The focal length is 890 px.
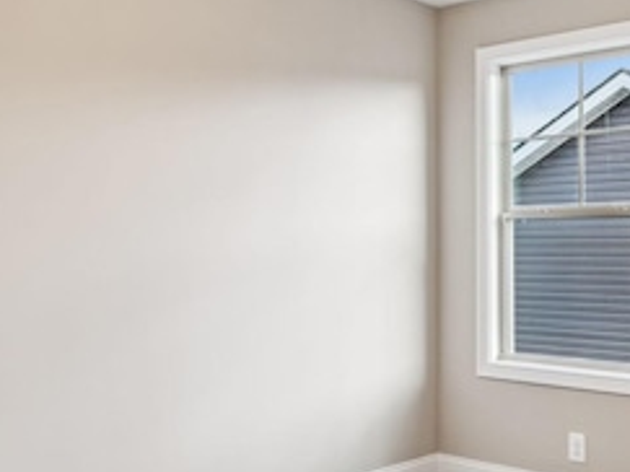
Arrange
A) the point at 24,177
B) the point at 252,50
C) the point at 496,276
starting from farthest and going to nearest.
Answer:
1. the point at 496,276
2. the point at 252,50
3. the point at 24,177

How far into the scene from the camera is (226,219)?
365 cm

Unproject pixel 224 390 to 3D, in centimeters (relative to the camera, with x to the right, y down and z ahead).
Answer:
(-36, 63, 362)

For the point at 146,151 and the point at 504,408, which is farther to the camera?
the point at 504,408

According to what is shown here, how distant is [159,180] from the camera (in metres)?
3.44

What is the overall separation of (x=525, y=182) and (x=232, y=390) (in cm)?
183

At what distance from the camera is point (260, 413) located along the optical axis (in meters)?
3.75

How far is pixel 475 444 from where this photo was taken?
4.42 metres

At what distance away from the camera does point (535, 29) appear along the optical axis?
13.8 feet

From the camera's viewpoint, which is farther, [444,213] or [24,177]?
[444,213]

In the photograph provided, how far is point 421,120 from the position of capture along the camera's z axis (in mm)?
4535

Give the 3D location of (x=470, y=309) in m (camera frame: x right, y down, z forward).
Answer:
(0.80, 0.38, 4.45)

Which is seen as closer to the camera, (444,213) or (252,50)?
(252,50)

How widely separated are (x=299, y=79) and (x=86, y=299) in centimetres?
138

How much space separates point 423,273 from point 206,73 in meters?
1.60

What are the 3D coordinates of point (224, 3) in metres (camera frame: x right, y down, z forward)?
(-0.36, -0.94, 3.66)

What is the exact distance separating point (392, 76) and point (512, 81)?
62cm

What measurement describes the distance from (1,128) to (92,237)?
0.48 m

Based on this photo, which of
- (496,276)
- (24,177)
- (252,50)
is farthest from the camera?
(496,276)

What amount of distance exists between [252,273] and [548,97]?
1735mm

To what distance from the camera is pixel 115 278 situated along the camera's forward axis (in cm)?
330

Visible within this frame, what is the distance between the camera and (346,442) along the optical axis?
4.10 meters

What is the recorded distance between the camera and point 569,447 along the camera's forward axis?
4.01m
